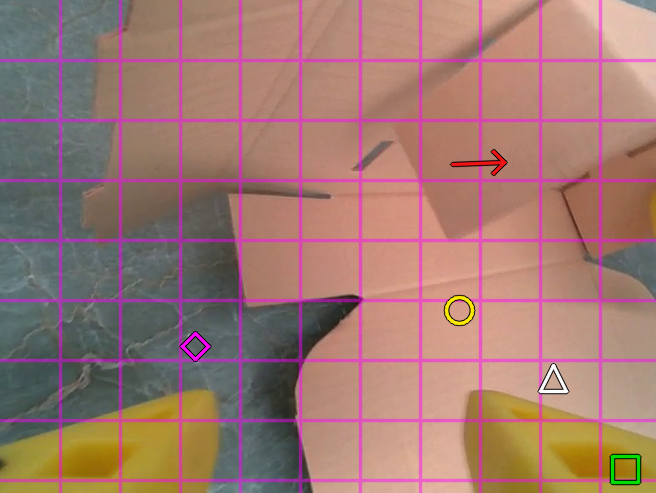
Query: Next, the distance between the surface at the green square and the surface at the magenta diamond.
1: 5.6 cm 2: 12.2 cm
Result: 2
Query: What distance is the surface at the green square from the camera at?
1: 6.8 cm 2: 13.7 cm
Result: 1
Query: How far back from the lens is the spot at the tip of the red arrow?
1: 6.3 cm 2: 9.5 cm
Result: 2
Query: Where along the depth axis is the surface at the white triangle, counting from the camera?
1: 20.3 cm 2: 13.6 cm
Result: 1
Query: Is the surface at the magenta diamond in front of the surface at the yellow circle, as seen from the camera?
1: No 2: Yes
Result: 2
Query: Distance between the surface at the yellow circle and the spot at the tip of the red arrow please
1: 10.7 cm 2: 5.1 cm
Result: 1
